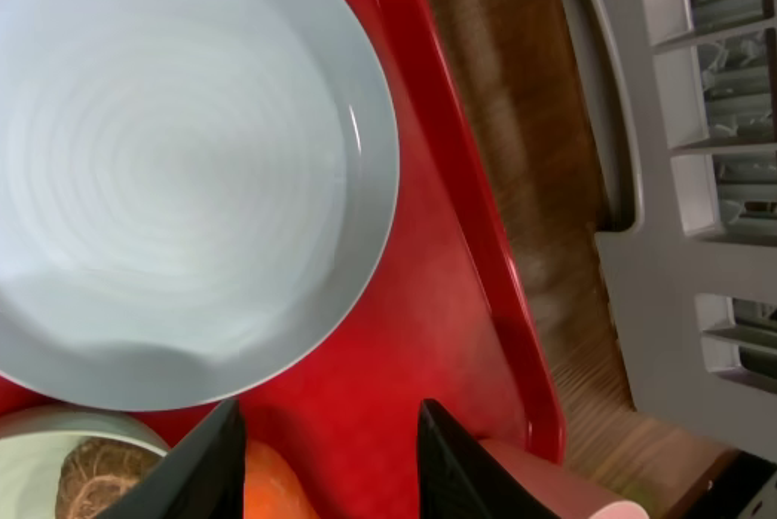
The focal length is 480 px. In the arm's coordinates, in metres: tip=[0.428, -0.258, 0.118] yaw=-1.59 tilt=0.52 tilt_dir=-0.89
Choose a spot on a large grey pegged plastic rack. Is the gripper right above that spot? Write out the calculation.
Large grey pegged plastic rack: pixel (701, 260)
Going straight down, the gripper lands at: (216, 296)
Error right in the image ≈ 0.244 m
Error up in the image ≈ 0.011 m
Image right, in the arm's axes = (cos(yaw), sin(yaw)) = (cos(-1.59), sin(-1.59)) = (-0.019, -1.000)
Image up, in the arm's axes = (-sin(yaw), cos(yaw)) = (1.000, -0.019)
Move = error right × image right + error up × image up = 0.244 × (-0.019, -1.000) + 0.011 × (1.000, -0.019) = (0.006, -0.244) m
Goal = tip + move = (0.428, -0.258) + (0.006, -0.244) = (0.434, -0.502) m
Distance to move = √(0.006² + (-0.244)²) = 0.244 m
Lined up (within 0.02 m)? 0.244 ≥ 0.02, so no
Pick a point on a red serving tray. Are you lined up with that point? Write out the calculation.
Red serving tray: pixel (434, 338)
Going straight down, the gripper lands at: (216, 296)
Error right in the image ≈ 0.118 m
Error up in the image ≈ -0.035 m
Image right, in the arm's axes = (cos(yaw), sin(yaw)) = (cos(-1.59), sin(-1.59)) = (-0.019, -1.000)
Image up, in the arm's axes = (-sin(yaw), cos(yaw)) = (1.000, -0.019)
Move = error right × image right + error up × image up = 0.118 × (-0.019, -1.000) + (-0.035) × (1.000, -0.019) = (-0.037, -0.117) m
Goal = tip + move = (0.428, -0.258) + (-0.037, -0.117) = (0.391, -0.375) m
Distance to move = √((-0.037)² + (-0.117)²) = 0.123 m
Lined up (within 0.02 m)? 0.123 ≥ 0.02, so no
